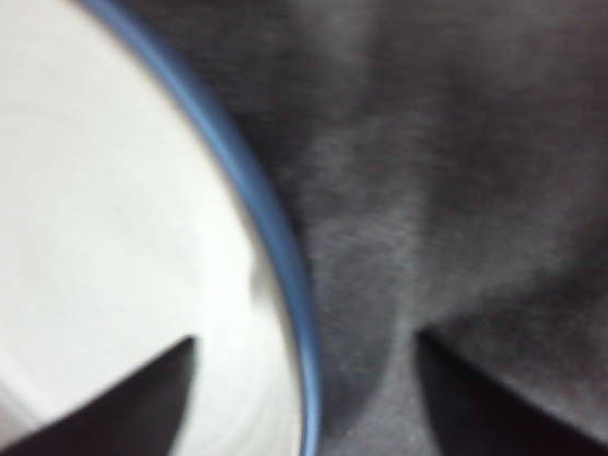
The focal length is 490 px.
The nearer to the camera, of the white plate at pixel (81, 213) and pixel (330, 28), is pixel (330, 28).
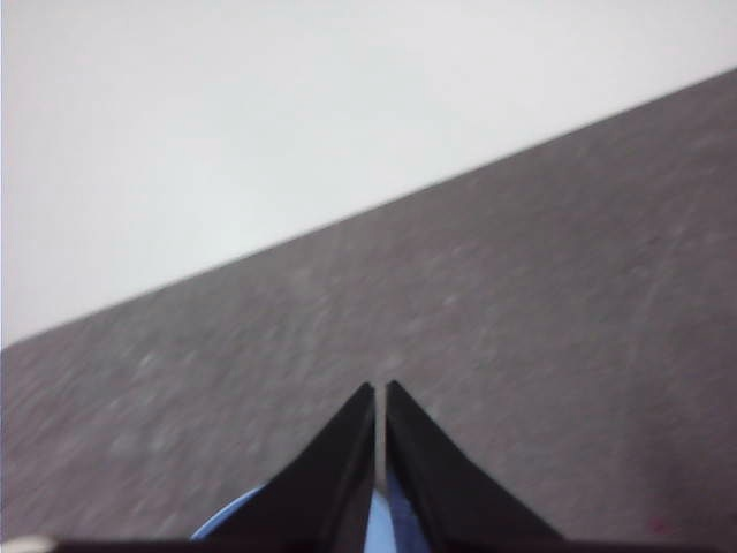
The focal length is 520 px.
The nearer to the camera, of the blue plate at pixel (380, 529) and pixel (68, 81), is the blue plate at pixel (380, 529).
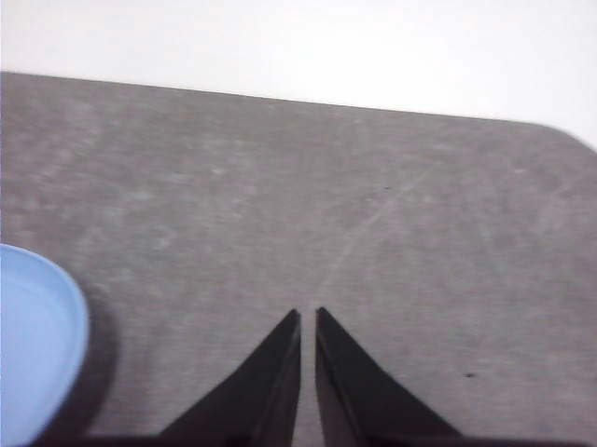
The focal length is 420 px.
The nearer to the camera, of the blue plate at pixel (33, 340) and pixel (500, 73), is the blue plate at pixel (33, 340).
